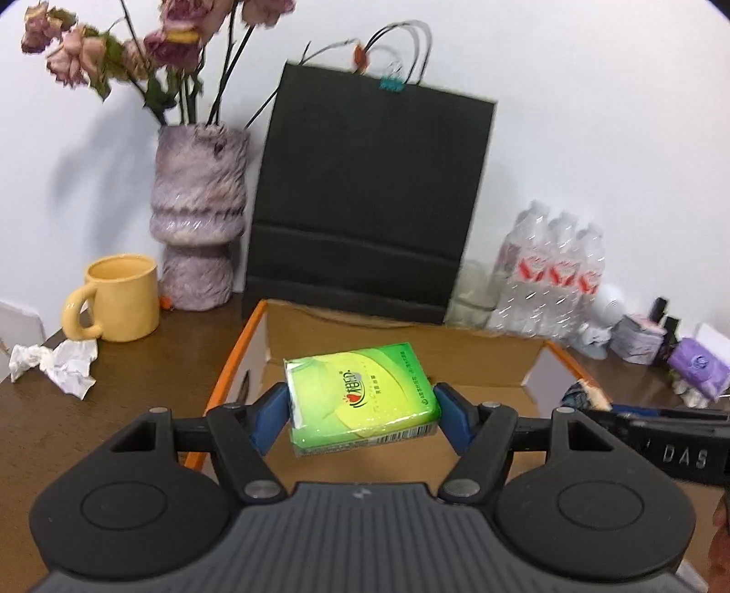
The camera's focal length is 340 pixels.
(1) Which of the spot at pixel (382, 584) and the black paper bag located at (370, 205) is the camera farther from?
A) the spot at pixel (382, 584)
B) the black paper bag located at (370, 205)
Solution: B
(2) How far is the spot at pixel (480, 400) from me, looking through this camera?
A) 355 mm
B) 557 mm
C) 227 mm
Solution: A
(3) camera to the yellow mug located at (121, 304) longer than camera to the green tissue pack located at (361, 402)?
A) Yes
B) No
Solution: A
(4) Can you measure the open cardboard box located at (479, 361) to the black paper bag located at (370, 205)?
A) 152 mm
B) 308 mm
C) 217 mm
Solution: C
(5) Along the viewing direction, how far away is the open cardboard box located at (479, 361)?
A) 66 mm
B) 370 mm
C) 208 mm
D) 117 mm
Solution: B
(6) How far back from the lens is the spot at pixel (299, 227)?
A) 383 mm
B) 800 mm
Solution: A
